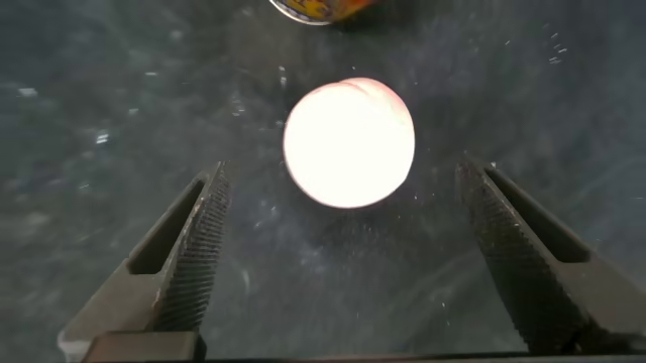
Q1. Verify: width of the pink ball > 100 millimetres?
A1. No

